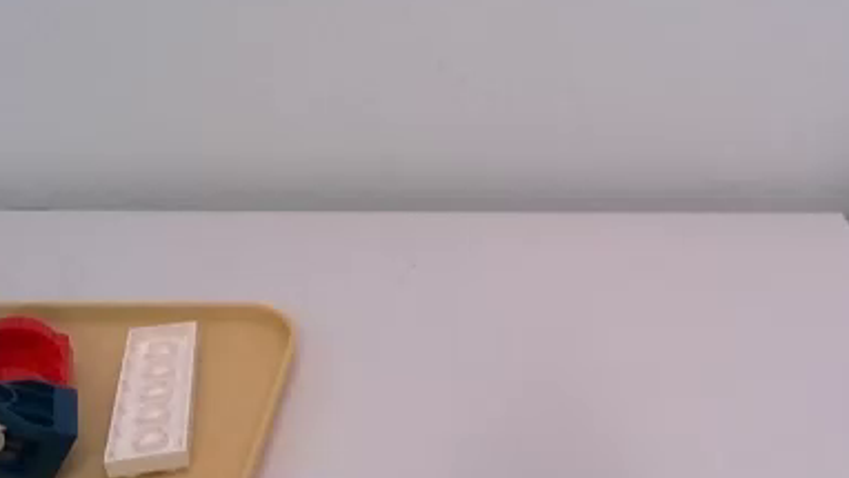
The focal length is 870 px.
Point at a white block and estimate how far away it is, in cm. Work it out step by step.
Location: (150, 434)
Edges: (116, 397), (191, 402)
Size in the image = √((191 − 116)² + (402 − 397)²) = 75 px
Real size ≈ 3.5 cm
Distance from the camera = focal length × real size ÷ size in the image = 870 × 3.5 ÷ 75 = 40.6 cm
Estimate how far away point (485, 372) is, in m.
0.43
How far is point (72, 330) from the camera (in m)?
0.44
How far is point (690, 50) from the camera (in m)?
0.54
